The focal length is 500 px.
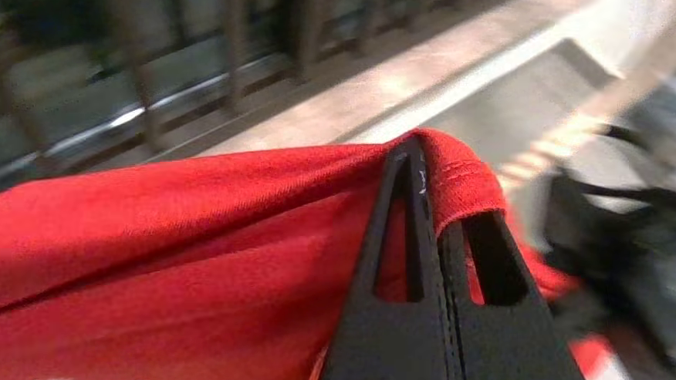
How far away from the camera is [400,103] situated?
39.70 inches

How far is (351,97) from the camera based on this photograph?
3.216 feet

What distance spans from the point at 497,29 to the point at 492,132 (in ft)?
1.055

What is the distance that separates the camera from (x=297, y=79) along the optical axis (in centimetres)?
89.1

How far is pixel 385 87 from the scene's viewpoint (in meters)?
1.011

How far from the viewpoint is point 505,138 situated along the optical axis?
55.29 inches

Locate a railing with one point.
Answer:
(228, 5)

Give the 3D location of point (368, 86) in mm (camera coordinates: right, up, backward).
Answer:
(62, 207, -1002)

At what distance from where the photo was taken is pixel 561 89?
1.605m

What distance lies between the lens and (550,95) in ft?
5.180

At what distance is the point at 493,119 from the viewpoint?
1433mm

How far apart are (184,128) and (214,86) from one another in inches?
3.79

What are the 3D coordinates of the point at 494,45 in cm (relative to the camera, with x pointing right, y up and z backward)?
(36.9, 34.2, -115.2)
